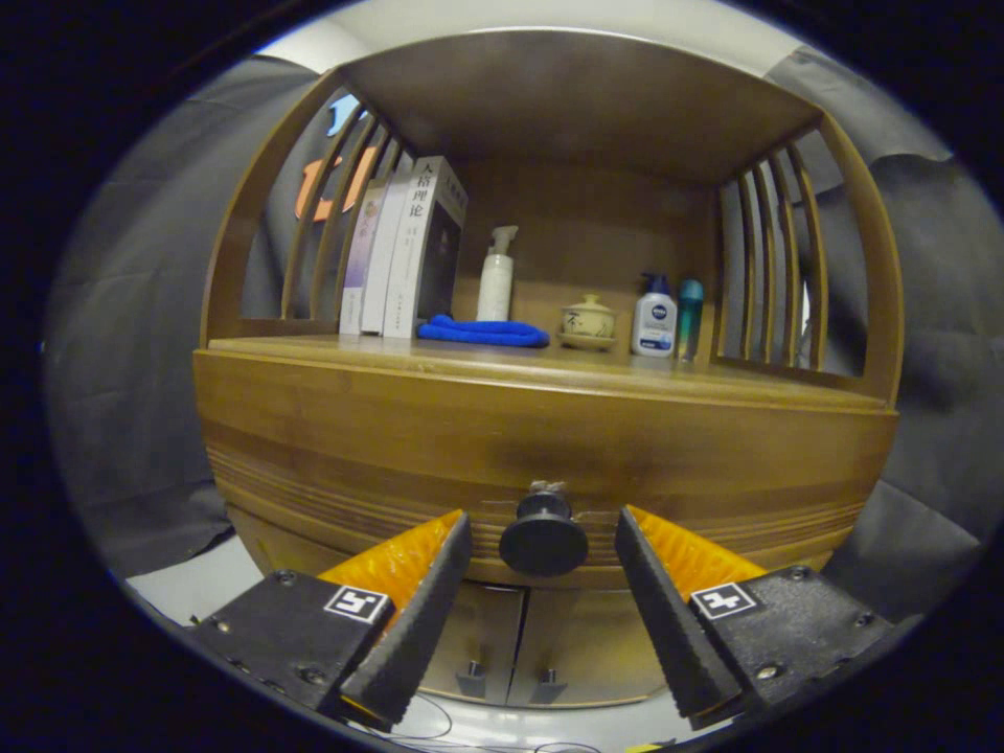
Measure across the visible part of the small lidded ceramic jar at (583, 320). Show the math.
Actual size ~ 6.8 cm
Edge pixels: (562, 318), (614, 325)
Size in pixels = sqrt((614 - 562)**2 + (325 - 318)**2) = 52 px
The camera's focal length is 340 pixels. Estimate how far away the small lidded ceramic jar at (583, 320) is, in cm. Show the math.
Distance from the camera = focal length * actual size / size in pixels = 340 * 6.8 / 52 = 44.5 cm
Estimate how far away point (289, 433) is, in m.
0.153
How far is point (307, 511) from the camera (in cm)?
15.8
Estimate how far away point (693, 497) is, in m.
0.156
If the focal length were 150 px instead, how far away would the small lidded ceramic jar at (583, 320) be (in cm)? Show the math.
Distance from the camera = focal length * actual size / size in pixels = 150 * 6.8 / 52 = 19.6 cm
